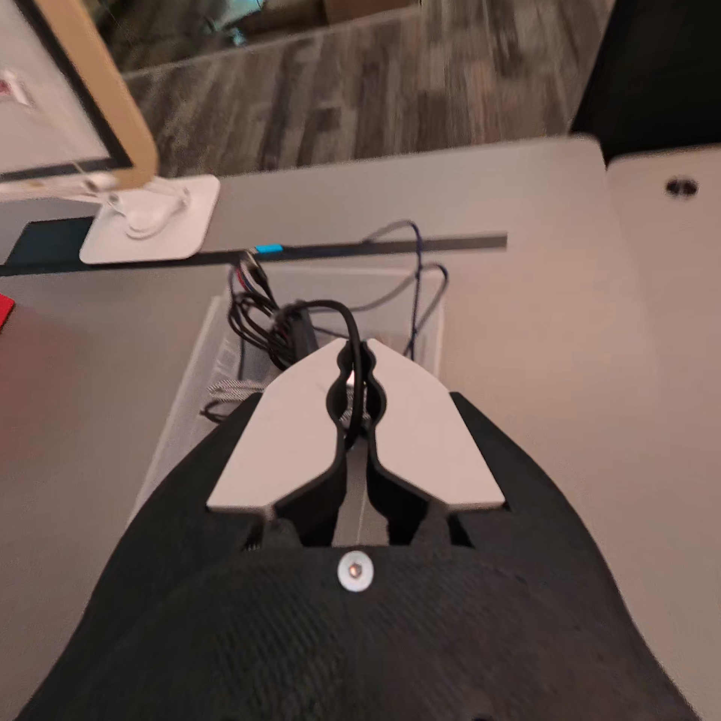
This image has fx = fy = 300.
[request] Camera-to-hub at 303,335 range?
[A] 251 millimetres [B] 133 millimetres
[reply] A
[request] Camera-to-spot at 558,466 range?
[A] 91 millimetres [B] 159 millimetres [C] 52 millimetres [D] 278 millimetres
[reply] D
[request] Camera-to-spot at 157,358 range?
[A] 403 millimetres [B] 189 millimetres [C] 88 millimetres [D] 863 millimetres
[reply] A
